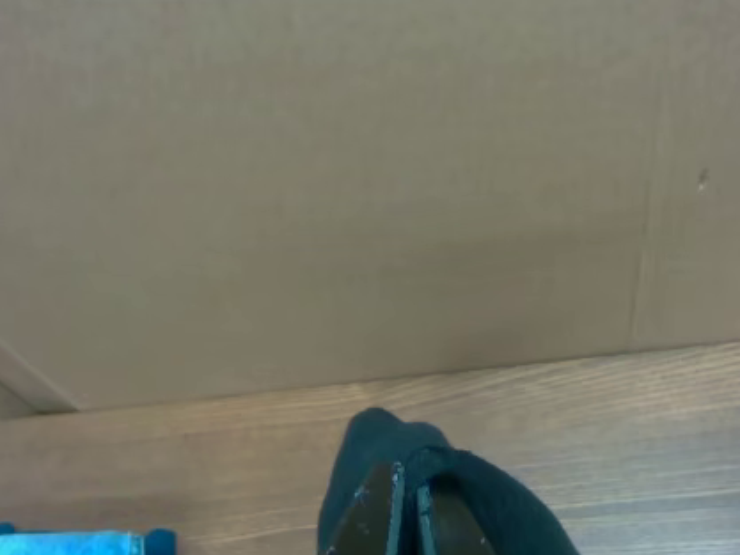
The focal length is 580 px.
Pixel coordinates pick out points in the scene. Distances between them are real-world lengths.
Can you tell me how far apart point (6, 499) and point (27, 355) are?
169mm

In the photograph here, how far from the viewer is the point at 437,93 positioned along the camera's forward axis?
412 millimetres

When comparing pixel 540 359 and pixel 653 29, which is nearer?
pixel 653 29

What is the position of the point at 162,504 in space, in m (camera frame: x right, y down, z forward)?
(-0.219, 0.241, 0.623)

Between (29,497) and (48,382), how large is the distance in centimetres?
13.1

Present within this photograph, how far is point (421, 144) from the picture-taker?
44.2 centimetres

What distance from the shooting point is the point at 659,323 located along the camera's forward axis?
0.56 meters

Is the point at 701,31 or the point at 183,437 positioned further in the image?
the point at 183,437

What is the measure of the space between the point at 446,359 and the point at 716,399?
0.27 metres

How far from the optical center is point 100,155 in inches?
18.27

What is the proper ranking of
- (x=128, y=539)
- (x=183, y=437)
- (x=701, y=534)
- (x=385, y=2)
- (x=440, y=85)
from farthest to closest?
(x=183, y=437)
(x=128, y=539)
(x=701, y=534)
(x=440, y=85)
(x=385, y=2)

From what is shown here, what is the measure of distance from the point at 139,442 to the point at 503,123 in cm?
54.9

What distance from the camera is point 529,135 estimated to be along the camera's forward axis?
1.414 feet

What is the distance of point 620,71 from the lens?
394 millimetres

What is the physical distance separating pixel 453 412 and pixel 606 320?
0.18 m

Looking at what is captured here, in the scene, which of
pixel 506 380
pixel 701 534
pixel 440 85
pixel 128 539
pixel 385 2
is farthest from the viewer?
pixel 506 380

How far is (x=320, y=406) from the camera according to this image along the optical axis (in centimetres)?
65.8

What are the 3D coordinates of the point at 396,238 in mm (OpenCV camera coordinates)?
(25, -34, 509)

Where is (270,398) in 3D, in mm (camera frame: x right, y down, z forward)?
(-115, 142, 685)

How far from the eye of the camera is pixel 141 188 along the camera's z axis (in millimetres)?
486

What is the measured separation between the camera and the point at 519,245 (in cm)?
50.7

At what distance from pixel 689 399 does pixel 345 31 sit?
0.46 metres

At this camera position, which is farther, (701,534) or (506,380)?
(506,380)
